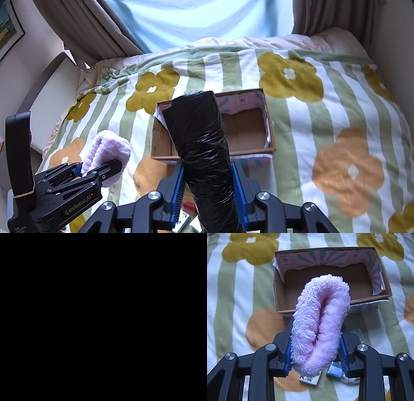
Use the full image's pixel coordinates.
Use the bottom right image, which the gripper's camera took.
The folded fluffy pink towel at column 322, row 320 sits 9 cm from the camera.
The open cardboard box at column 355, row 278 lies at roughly 41 cm from the camera.
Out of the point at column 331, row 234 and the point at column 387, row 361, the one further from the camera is the point at column 331, row 234.
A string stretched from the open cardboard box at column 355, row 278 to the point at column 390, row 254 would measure 23 cm.
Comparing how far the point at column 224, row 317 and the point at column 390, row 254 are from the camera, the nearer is the point at column 224, row 317.
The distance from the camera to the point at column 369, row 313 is 40 cm.
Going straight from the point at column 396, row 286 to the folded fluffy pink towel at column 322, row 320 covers 46 cm.
